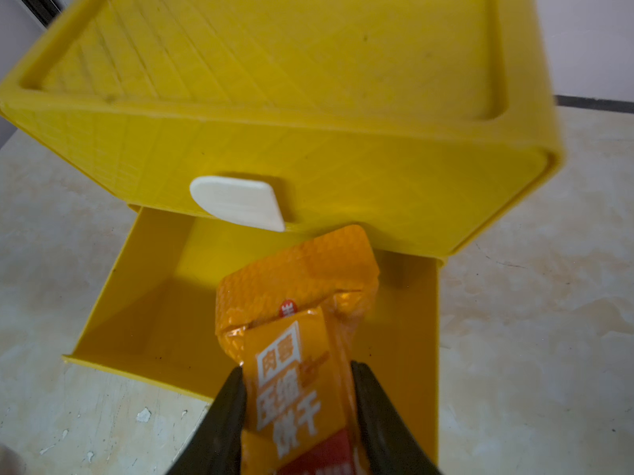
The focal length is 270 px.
Question: I want to know how far the point at 571,303 is from the point at 128,24. [centimeters]
Answer: 38.0 cm

Question: Quick one: depth of the point at 571,303 in centimeters?
Answer: 26.5 cm

Question: How far does the camera sit from the point at 0,310 in centimeters?
Answer: 29.6 cm

Question: I want to know how far the point at 133,251 is from the camera. [centimeters]
Answer: 16.6 cm

Question: Judging from the image, how far is the point at 58,87 from the point at 0,310 in centimeters?
Answer: 37.2 cm

Question: What's the z-distance of the point at 163,42 from the camera in centimeters?
Answer: 9.9 cm

Question: From this vantage point, how far off is the point at 58,87 in centimeters?
Answer: 9.4 cm

Question: Say which is nearer to the lens: the point at 128,24 or the point at 319,110.
Answer: The point at 319,110

